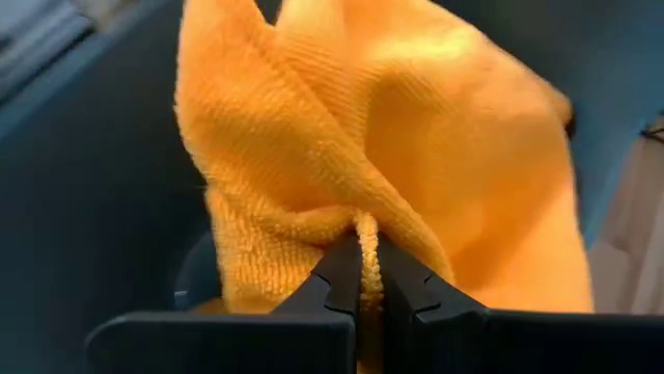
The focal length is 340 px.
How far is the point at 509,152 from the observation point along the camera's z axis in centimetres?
13.4

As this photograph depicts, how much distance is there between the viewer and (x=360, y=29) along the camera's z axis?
0.402 feet

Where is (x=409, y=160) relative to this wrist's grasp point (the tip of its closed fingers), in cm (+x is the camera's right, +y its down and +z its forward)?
(1.6, -2.9, 1.0)

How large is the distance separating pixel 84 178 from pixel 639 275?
0.306 m

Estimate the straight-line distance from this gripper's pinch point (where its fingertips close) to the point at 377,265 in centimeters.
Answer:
2.7

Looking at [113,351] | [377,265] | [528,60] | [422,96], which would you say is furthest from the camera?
[528,60]

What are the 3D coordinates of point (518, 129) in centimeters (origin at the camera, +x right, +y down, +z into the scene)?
(7.4, -2.4, 13.4)

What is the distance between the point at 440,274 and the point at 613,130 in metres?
0.132

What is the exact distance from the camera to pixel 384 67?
11.3cm

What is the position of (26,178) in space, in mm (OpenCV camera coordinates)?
(-101, -4, 109)

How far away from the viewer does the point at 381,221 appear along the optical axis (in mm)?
95

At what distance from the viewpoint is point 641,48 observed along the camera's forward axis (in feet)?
0.511

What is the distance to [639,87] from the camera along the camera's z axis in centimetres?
15.6

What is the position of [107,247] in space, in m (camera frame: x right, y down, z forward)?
(-0.098, 0.025, 0.144)

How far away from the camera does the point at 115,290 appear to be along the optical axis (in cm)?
15.0

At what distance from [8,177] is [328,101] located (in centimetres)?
10.3

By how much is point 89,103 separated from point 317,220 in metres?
0.092

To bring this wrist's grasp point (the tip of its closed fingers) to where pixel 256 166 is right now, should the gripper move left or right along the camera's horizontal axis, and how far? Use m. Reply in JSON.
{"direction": "left", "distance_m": 0.032}

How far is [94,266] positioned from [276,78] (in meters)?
0.116

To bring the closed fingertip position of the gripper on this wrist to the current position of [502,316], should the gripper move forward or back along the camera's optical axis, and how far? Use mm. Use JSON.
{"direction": "back", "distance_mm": 72}

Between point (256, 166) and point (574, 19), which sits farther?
point (574, 19)

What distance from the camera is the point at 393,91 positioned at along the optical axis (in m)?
0.114

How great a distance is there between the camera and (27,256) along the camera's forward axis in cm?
11.5

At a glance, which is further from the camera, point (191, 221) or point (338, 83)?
point (191, 221)

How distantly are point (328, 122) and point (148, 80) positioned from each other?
0.084 m

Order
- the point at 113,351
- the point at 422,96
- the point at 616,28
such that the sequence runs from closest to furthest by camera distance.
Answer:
the point at 113,351, the point at 422,96, the point at 616,28

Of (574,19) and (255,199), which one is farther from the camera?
(574,19)
